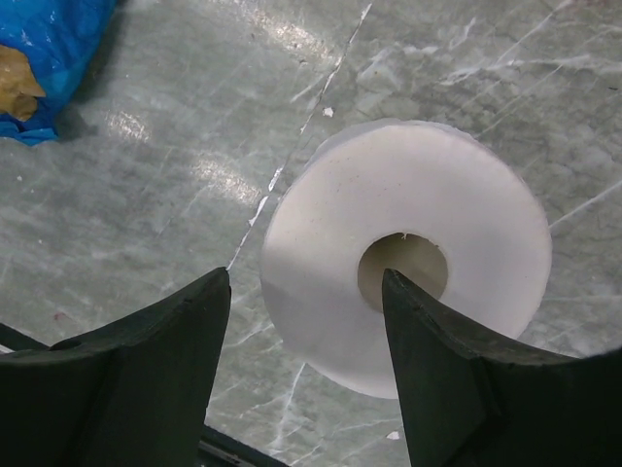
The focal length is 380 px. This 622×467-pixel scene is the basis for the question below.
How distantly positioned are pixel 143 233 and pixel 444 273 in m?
0.200

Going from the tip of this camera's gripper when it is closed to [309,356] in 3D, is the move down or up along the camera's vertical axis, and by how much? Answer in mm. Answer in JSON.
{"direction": "down", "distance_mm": 33}

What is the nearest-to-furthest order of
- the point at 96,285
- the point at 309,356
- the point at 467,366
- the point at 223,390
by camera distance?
the point at 467,366 → the point at 309,356 → the point at 96,285 → the point at 223,390

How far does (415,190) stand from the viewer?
0.134 meters

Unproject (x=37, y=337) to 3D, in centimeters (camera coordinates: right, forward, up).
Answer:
(-21.5, 28.8, -8.1)

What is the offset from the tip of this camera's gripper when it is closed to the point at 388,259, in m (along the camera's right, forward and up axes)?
(0.033, 0.000, 0.008)

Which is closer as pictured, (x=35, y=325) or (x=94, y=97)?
(x=94, y=97)

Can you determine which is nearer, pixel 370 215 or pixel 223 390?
pixel 370 215

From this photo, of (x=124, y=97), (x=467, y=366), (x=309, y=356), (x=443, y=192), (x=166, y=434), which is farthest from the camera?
(x=124, y=97)

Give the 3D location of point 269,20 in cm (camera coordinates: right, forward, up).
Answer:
(-2.7, 21.3, 11.8)

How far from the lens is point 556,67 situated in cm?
21.1

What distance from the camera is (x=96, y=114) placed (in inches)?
9.23

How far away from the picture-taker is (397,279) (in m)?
0.128

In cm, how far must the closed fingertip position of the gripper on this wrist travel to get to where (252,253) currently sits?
11.3

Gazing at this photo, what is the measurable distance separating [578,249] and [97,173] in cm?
31.3

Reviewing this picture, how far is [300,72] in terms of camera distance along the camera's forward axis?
22.0 centimetres

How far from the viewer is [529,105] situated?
21.7 centimetres

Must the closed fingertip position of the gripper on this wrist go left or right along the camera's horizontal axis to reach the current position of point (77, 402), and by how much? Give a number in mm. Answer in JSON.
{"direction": "left", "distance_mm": 31}

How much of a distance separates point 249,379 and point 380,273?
18.3cm

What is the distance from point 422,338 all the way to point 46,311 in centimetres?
29.8

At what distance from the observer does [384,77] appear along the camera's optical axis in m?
0.218

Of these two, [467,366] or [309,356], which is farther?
[309,356]

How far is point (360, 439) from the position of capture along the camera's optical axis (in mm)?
297

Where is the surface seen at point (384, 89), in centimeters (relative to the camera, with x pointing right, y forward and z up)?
(3.8, 22.0, 8.2)

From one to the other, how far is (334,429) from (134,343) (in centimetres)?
26.1

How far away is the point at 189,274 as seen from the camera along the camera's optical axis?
263 mm

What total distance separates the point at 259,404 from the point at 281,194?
16.6cm
